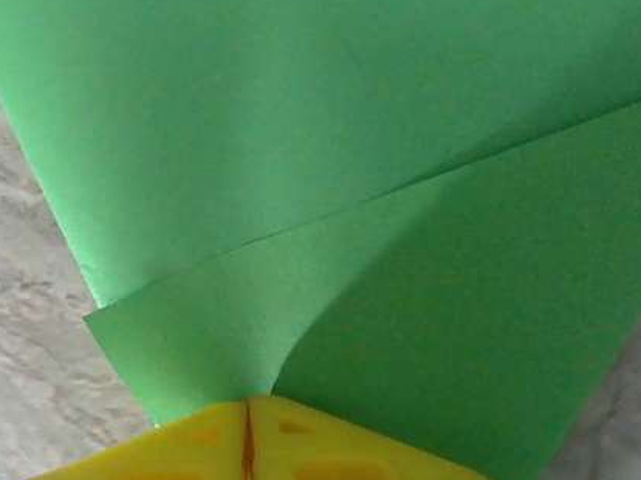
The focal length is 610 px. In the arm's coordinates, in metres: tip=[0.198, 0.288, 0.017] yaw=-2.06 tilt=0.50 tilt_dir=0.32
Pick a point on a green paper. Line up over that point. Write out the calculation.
Green paper: pixel (449, 315)
Going straight down, the gripper lands at: (250, 429)
Offset right in the image ≈ 0.029 m
Offset up in the image ≈ 0.021 m
Image right, in the arm's axes = (cos(yaw), sin(yaw)) = (cos(-2.06), sin(-2.06)) = (-0.470, -0.883)
Image up, in the arm's axes = (-sin(yaw), cos(yaw)) = (0.883, -0.470)
Move = offset right · image right + offset up · image up = 0.029 · (-0.470, -0.883) + 0.021 · (0.883, -0.470) = (0.005, -0.035) m
New position = tip + move = (0.198, 0.288) + (0.005, -0.035) = (0.203, 0.253) m
Distance to move = √(0.005² + (-0.035)²) = 0.035 m
Lined up before moving (within 0.02 m)? 0.035 ≥ 0.02, so no
